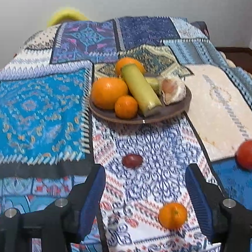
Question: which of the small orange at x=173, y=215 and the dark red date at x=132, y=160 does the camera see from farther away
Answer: the dark red date

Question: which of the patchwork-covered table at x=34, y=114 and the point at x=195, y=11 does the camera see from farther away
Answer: the point at x=195, y=11

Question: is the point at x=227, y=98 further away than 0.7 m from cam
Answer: no

